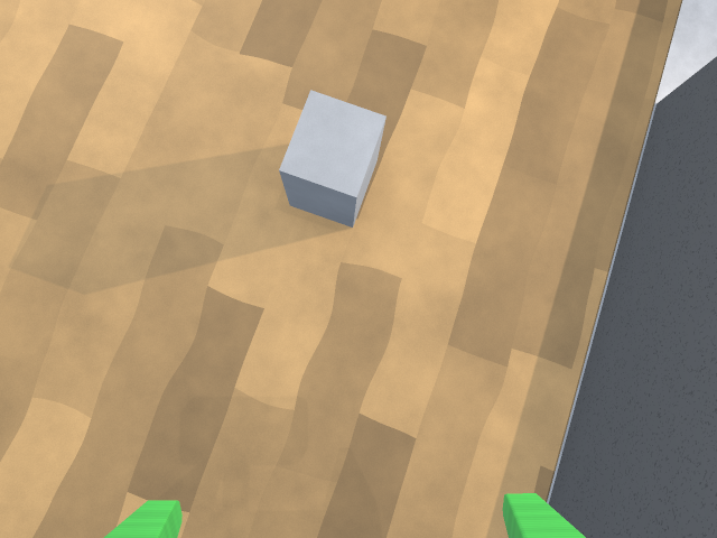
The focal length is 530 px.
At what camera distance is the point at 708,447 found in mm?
649

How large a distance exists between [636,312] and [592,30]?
618 mm

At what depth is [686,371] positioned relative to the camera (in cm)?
73.8

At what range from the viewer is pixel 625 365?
89.6 centimetres

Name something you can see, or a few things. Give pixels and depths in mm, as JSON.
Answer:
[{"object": "block", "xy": [332, 158], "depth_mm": 335}]

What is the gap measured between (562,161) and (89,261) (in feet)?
1.224

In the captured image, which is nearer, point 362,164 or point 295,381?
point 362,164

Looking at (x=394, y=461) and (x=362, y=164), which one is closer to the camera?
(x=362, y=164)

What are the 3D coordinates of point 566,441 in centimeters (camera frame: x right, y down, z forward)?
(39.3, 32.5, 101.0)

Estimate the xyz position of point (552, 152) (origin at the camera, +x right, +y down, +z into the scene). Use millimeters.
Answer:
(155, -93, 426)

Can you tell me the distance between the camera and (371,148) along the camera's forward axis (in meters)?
0.337

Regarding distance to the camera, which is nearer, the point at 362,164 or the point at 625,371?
the point at 362,164

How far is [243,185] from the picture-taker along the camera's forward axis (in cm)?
41.1

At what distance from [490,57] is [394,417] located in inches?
11.68

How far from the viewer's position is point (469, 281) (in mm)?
407

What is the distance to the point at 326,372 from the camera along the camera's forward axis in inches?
15.40

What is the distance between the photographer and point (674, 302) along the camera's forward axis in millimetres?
821

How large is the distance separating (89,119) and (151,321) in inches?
6.55
